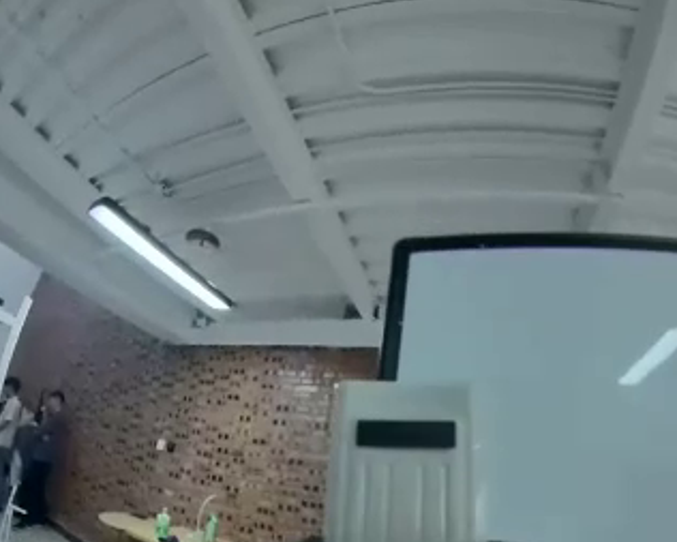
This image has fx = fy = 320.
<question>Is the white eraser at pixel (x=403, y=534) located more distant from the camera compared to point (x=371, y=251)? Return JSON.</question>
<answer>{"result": false}</answer>
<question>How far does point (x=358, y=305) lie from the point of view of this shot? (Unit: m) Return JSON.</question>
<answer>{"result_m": 2.65}</answer>
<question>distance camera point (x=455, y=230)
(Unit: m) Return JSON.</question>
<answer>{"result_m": 2.03}</answer>
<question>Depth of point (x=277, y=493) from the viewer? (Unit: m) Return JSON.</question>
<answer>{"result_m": 2.17}</answer>
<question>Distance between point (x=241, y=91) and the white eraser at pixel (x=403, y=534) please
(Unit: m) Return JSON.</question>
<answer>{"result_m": 1.60}</answer>
